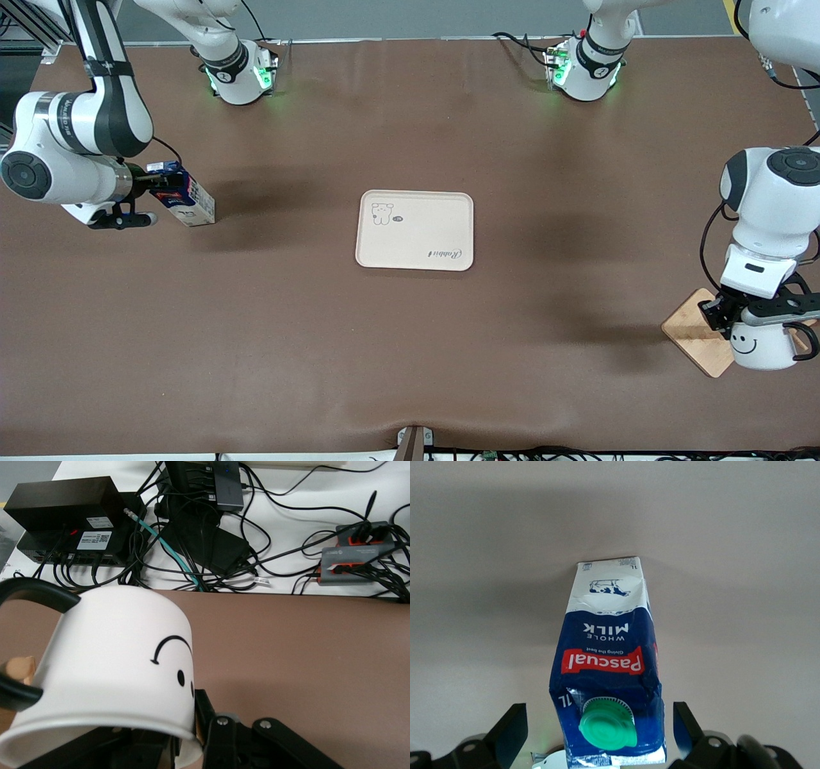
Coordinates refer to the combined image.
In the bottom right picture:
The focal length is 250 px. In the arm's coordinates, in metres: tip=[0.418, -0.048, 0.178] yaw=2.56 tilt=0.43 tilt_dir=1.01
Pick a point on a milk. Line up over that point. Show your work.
Milk: at (608, 680)
Going straight down, the gripper lands at: (600, 706)
Offset right in the picture ≈ 0.005 m
Offset up in the picture ≈ 0.026 m
Picture right, in the arm's axes = (cos(yaw), sin(yaw)) = (cos(2.56), sin(2.56)) = (-0.836, 0.549)
Picture up, in the arm's axes = (-sin(yaw), cos(yaw)) = (-0.549, -0.836)
Move = offset right * picture right + offset up * picture up = 0.005 * (-0.836, 0.549) + 0.026 * (-0.549, -0.836) = (-0.018, -0.019) m
New position = tip + move = (0.418, -0.048) + (-0.018, -0.019) = (0.400, -0.067) m
Length of the move = sqrt((-0.018)^2 + (-0.019)^2) = 0.026 m
Already lined up (within 0.02 m)? 0.026 >= 0.02, so no
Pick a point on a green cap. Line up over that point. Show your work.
Green cap: at (607, 721)
Going straight down, the gripper lands at: (600, 706)
Offset right in the picture ≈ 0.005 m
Offset up in the picture ≈ 0.011 m (as if seen from straight overhead; perspective puts the point's pixel below the landing spot)
Picture right, in the arm's axes = (cos(yaw), sin(yaw)) = (cos(2.56), sin(2.56)) = (-0.836, 0.549)
Picture up, in the arm's axes = (-sin(yaw), cos(yaw)) = (-0.549, -0.836)
Move = offset right * picture right + offset up * picture up = 0.005 * (-0.836, 0.549) + 0.011 * (-0.549, -0.836) = (-0.010, -0.006) m
New position = tip + move = (0.418, -0.048) + (-0.010, -0.006) = (0.408, -0.054) m
Length of the move = sqrt((-0.010)^2 + (-0.006)^2) = 0.012 m
Already lined up (within 0.02 m)? 0.012 < 0.02, so yes
